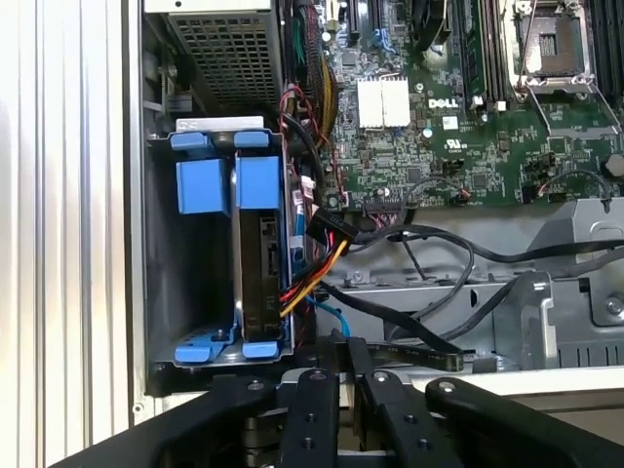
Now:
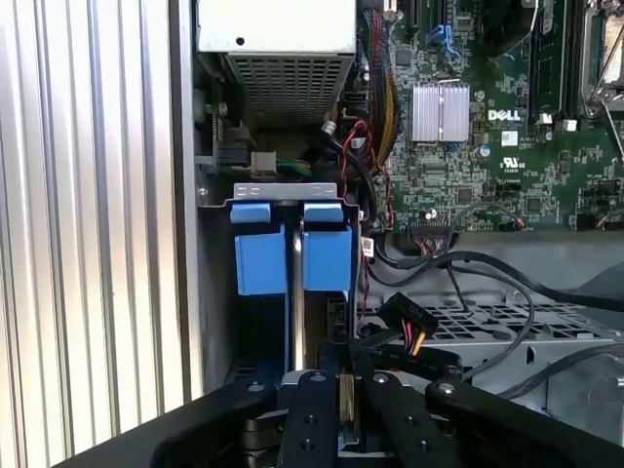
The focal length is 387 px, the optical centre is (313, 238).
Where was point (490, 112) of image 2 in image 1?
[430, 101]
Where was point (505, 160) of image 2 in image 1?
[448, 142]
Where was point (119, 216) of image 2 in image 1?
[100, 210]
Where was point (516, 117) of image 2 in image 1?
[454, 104]
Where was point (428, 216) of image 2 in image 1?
[381, 194]
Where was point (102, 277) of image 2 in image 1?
[83, 267]
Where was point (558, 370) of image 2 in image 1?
[494, 304]
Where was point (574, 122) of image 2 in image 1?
[503, 103]
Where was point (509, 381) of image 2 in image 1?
[455, 322]
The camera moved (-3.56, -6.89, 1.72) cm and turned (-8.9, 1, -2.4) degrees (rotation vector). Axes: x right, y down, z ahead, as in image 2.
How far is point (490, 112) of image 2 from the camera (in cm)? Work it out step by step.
In image 1: (430, 101)
Lens distortion: small
With the camera's turn undone = (430, 101) rotated by (8.9, -1, 2.4) degrees = (438, 35)
Parallax in y = 35 - 112 = -77 px
Pixels from centre = 35 - 238 = -203 px
Depth = (focal length · move down - pixels from centre · move ahead) / parallax = (387 · (-6.89) - (-203) · 1.72) / (-77) = (-2666.43 - (-349.16)) / (-77) = -2317.27 / (-77) = 30.1 cm
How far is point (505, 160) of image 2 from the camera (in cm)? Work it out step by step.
In image 1: (448, 142)
Lens distortion: small
With the camera's turn undone = (448, 142) rotated by (8.9, -1, 2.4) degrees = (453, 82)
Parallax in y = 82 - 160 = -78 px
Pixels from centre = 82 - 238 = -156 px
Depth = (focal length · move down - pixels from centre · move ahead) / parallax = (387 · (-6.89) - (-156) · 1.72) / (-78) = (-2666.43 - (-268.32)) / (-78) = -2398.11 / (-78) = 30.7 cm
